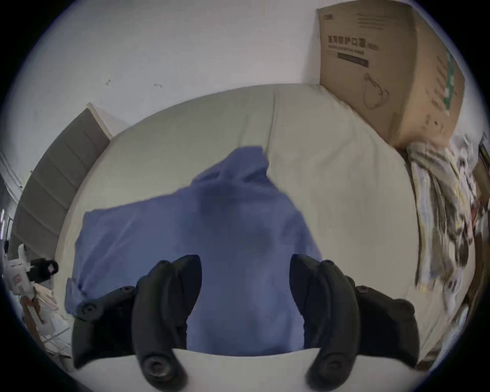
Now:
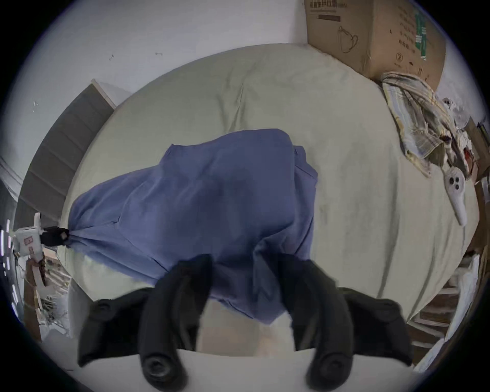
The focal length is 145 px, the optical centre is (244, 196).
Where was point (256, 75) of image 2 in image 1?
[275, 162]
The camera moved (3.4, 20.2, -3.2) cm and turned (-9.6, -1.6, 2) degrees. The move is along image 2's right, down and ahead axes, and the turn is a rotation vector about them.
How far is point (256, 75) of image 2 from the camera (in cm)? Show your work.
In image 1: (275, 162)
Lens distortion: too large to triangulate
Estimated depth ≈ 29.1 cm
